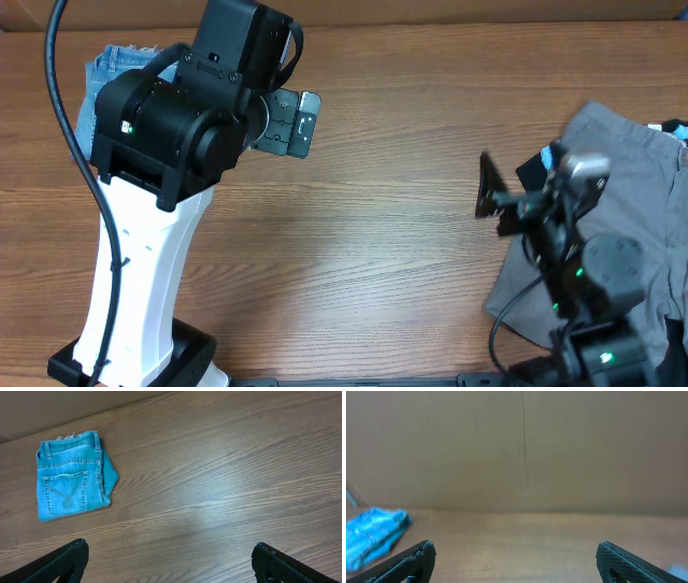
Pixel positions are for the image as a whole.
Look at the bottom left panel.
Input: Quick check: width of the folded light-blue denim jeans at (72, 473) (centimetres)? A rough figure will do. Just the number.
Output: 23
